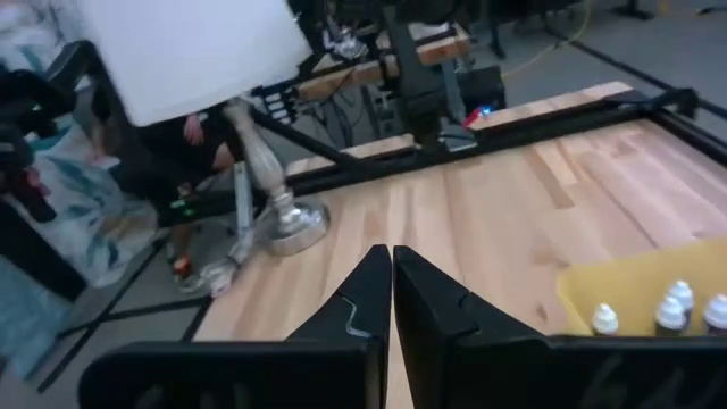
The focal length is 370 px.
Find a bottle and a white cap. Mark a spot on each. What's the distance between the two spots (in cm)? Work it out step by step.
Bottle: at (716, 311), depth ≈ 29.1 cm
White cap: at (670, 312), depth ≈ 30.2 cm
Gap in the image plane ≈ 2.6 cm
Depth gap = 30.2 - 29.1 = 1.1 cm
Distance = √(gap in the image plane² + depth gap²) = √(2.6² + 1.1²) = 2.8 cm
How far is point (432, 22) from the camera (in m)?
0.303
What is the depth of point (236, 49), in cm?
41.7
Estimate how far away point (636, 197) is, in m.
0.476
